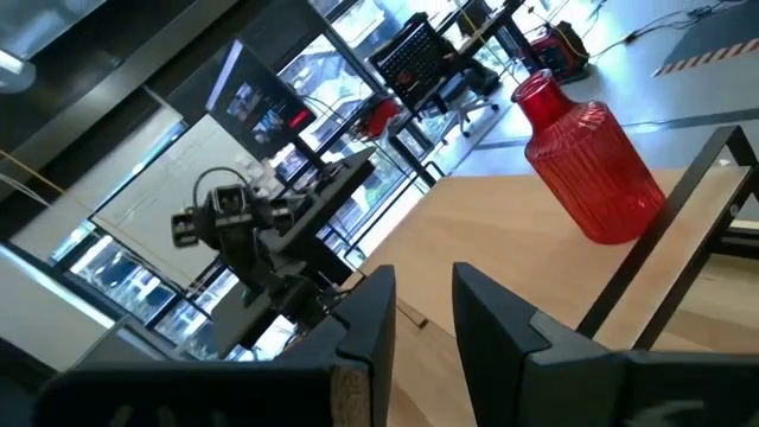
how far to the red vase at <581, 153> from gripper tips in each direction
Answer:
right by 0.111 metres, up by 0.007 metres, forward by 0.143 metres
